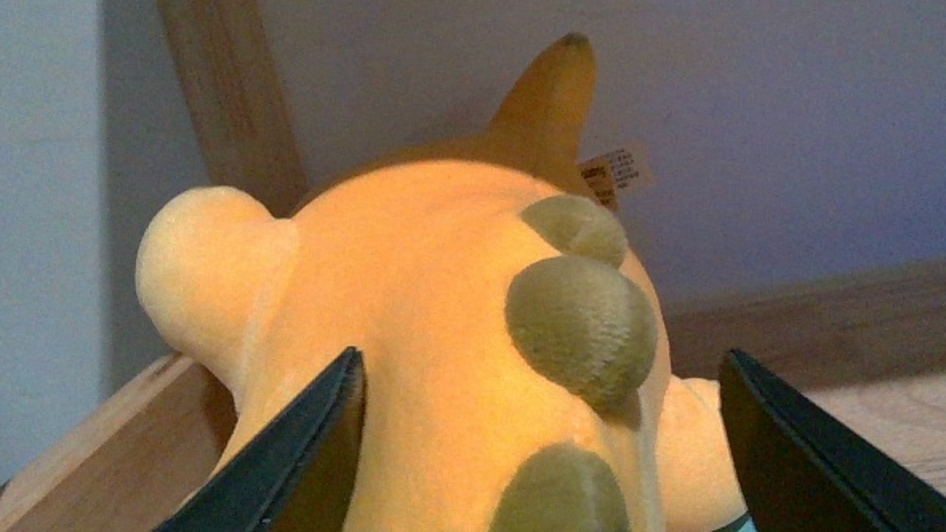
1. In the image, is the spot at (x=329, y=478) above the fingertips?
No.
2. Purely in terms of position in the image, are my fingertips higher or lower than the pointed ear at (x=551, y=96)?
Lower.
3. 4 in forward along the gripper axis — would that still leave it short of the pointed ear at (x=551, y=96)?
Yes.
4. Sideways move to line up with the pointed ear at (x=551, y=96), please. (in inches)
Right 0.9 in.
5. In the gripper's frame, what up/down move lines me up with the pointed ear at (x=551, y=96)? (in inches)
Down 1.1 in.
